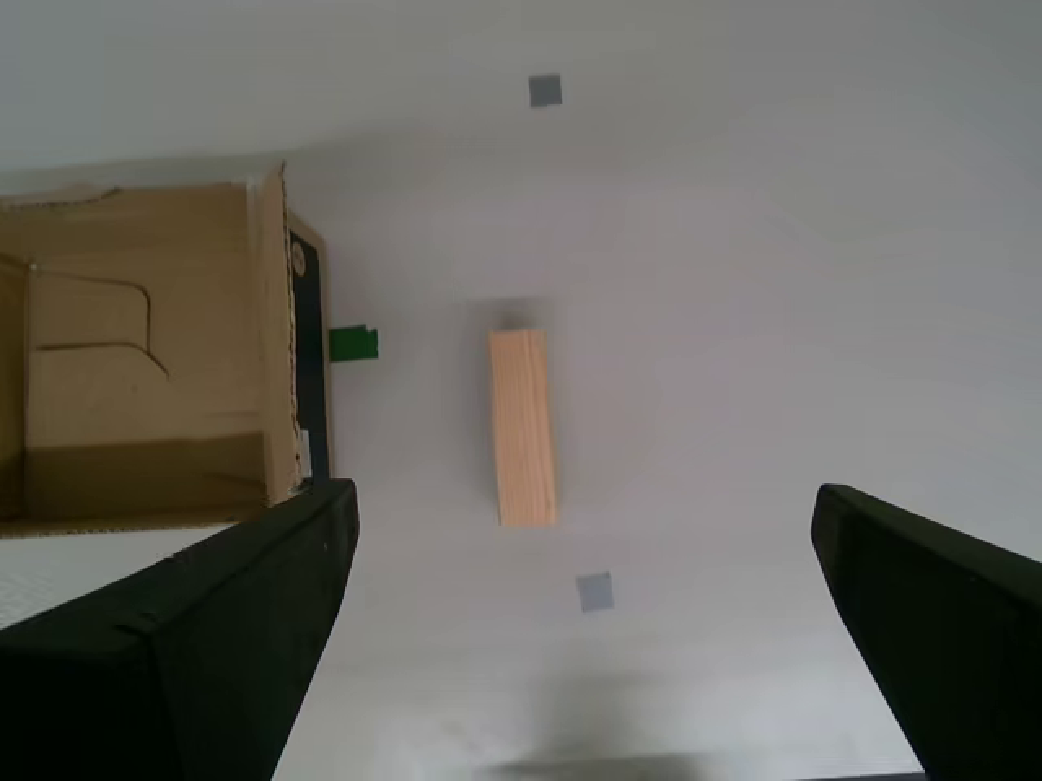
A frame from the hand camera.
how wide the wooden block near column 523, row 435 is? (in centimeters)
3.5 cm

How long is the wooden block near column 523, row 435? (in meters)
0.124 m

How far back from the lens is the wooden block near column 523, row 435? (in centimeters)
40.2 cm

